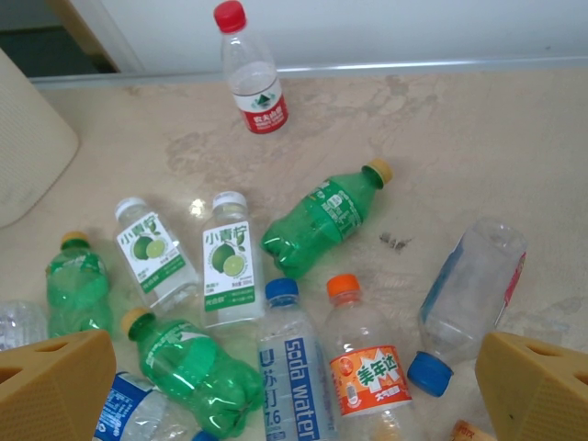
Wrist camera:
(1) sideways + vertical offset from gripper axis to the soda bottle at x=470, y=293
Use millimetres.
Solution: 146 millimetres to the right and 118 millimetres down
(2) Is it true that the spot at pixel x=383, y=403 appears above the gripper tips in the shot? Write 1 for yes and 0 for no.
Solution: 0
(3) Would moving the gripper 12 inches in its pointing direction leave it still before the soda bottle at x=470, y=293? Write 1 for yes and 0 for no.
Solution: 0
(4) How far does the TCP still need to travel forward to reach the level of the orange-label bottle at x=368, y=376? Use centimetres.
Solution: Around 12.2 centimetres
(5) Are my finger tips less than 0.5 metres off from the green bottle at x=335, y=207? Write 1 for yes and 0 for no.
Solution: 1
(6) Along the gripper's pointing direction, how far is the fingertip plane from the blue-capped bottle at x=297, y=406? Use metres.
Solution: Around 0.112 metres
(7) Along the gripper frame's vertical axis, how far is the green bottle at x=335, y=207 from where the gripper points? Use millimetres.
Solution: 78 millimetres down
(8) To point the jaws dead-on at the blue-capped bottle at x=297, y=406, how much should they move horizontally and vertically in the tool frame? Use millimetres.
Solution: 2 millimetres to the right and 180 millimetres down
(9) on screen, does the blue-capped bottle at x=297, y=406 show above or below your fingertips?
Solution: Below
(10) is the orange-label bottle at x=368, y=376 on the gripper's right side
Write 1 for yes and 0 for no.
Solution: 1
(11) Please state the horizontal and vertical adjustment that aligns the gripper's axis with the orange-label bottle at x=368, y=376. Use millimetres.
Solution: 56 millimetres to the right and 158 millimetres down
